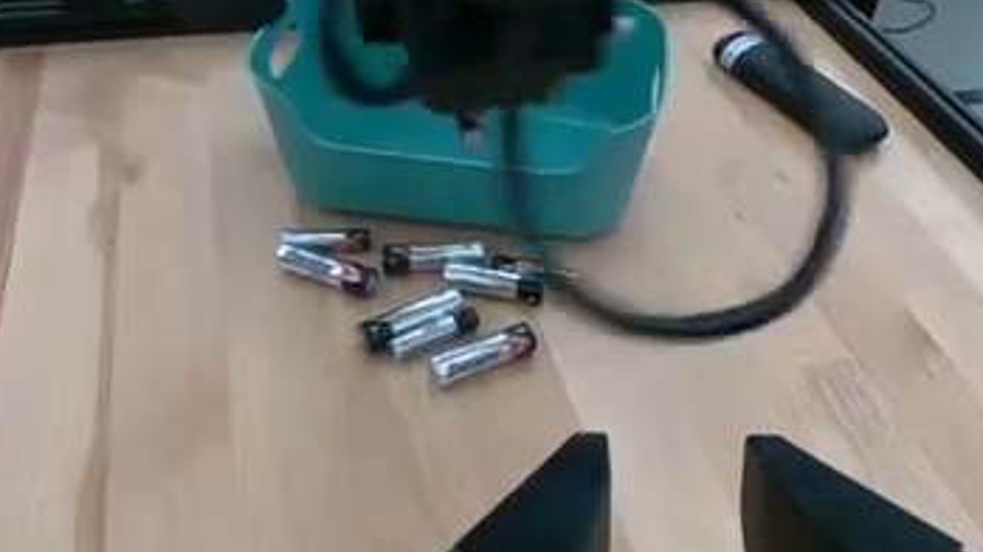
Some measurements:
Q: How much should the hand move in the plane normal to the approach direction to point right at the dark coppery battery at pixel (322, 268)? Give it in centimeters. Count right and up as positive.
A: -14.1, -8.1
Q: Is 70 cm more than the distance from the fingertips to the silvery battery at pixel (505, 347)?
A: yes
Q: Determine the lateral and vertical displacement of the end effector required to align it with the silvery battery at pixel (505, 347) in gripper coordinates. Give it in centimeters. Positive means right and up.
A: -5.1, -10.6
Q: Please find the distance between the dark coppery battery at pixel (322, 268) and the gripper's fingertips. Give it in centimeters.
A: 35.7
